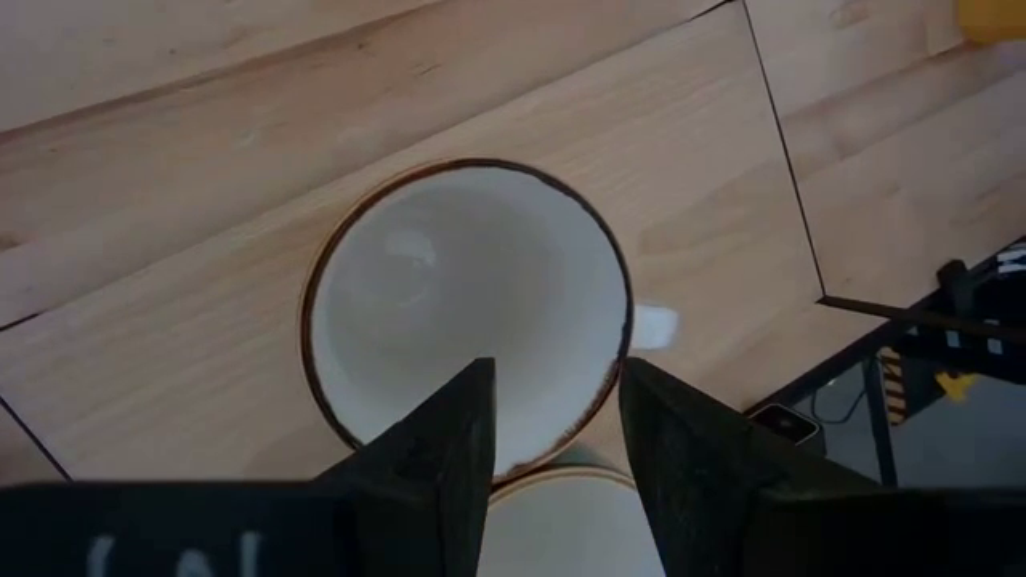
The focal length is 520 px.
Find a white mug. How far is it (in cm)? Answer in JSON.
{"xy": [425, 262], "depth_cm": 25.7}
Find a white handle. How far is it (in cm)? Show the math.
Pixel: (658, 321)
Endpoints: (652, 348), (656, 307)
Size in the image = √((656 - 652)² + (348 - 307)²) = 41 px
Real size ≈ 2.5 cm
Depth = focal length · real size / size in the image = 520 · 2.5 / 41 = 31.7 cm
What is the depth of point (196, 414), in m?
0.234
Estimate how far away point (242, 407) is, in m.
0.241
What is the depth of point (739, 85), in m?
0.302
